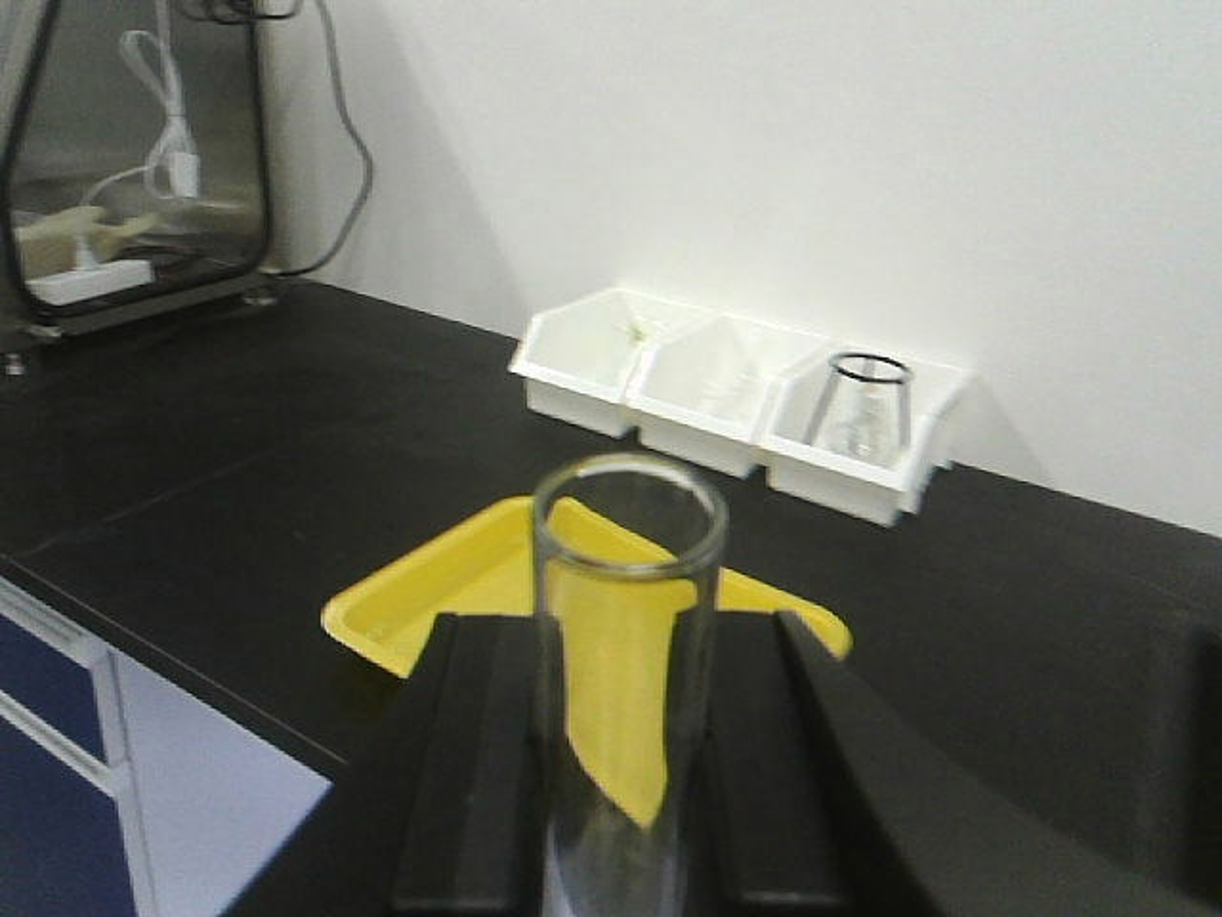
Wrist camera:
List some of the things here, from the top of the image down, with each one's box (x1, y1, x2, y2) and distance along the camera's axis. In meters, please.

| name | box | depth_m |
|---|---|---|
| white cable | [80, 0, 199, 206] | 1.257 |
| white power strip | [29, 260, 155, 306] | 1.226 |
| white plastic bin | [510, 288, 714, 437] | 1.188 |
| white plastic bin | [628, 315, 829, 478] | 1.165 |
| white plastic bin | [762, 357, 970, 525] | 0.961 |
| yellow tray | [323, 497, 852, 676] | 0.808 |

